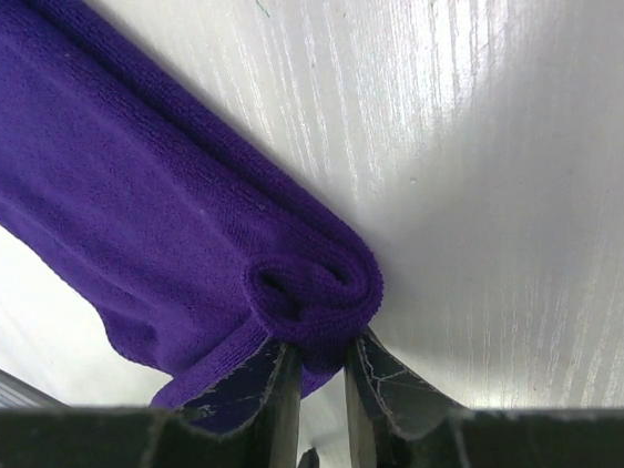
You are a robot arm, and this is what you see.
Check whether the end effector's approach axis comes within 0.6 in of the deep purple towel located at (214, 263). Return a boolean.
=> False
